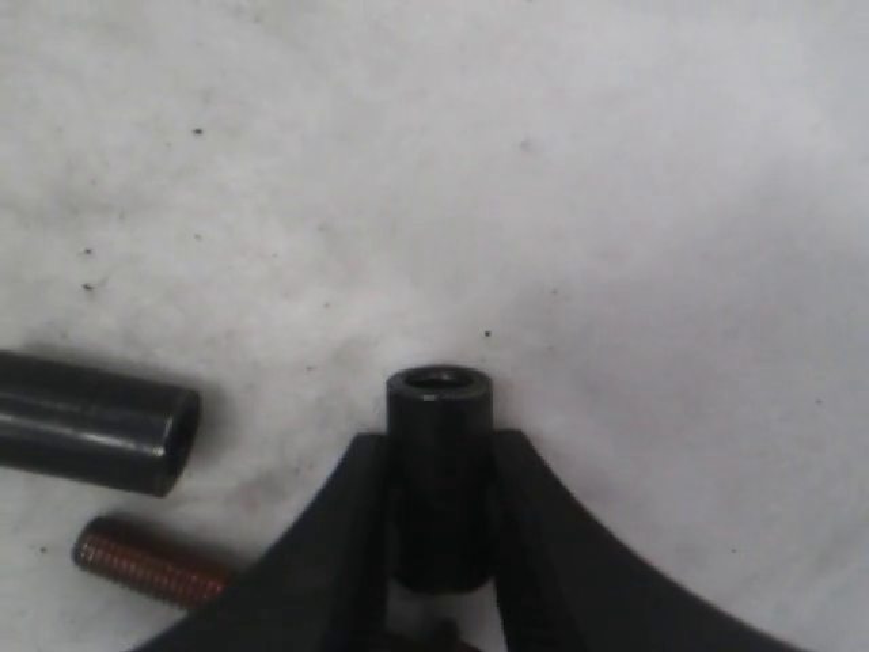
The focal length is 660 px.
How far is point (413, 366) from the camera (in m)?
0.121
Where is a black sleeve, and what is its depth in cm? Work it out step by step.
Pixel: (437, 467)
Opposite edges: (438, 365), (443, 592)
Apparent span = √((443 - 438)² + (592 - 365)²) = 227 px
Actual span ≈ 3.6 cm
Distance = focal length × actual span / apparent span = 660 × 3.6 / 227 = 10.5 cm
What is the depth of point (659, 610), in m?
0.065
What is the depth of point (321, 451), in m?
0.123
